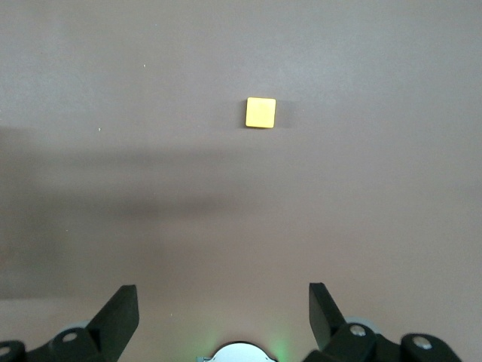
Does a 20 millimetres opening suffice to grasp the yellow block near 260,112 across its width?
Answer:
No.
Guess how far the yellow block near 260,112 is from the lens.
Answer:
Approximately 52.5 centimetres.
